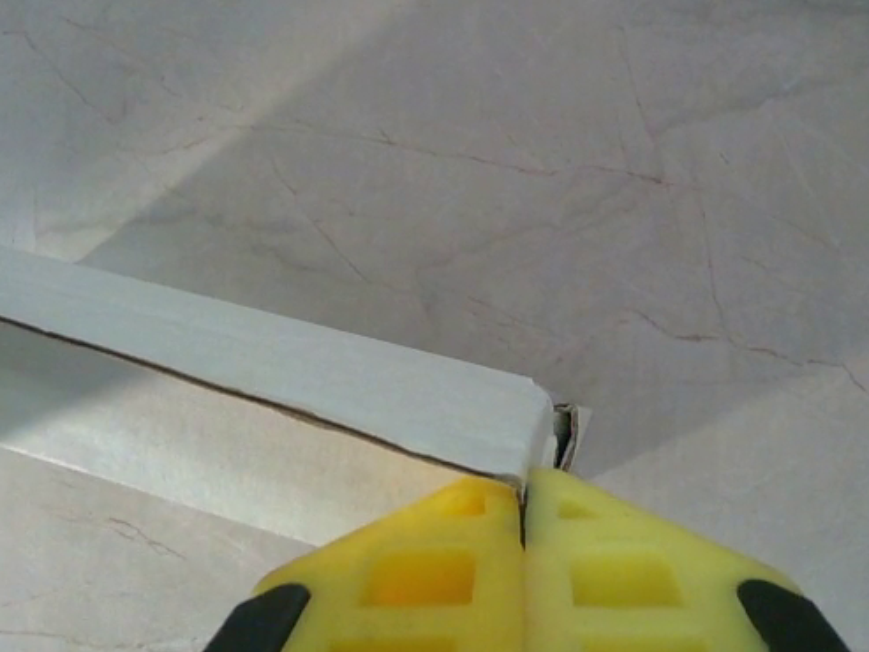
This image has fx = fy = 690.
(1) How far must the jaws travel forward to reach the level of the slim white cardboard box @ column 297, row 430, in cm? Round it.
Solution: 1 cm
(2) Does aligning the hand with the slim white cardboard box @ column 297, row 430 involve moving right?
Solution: No
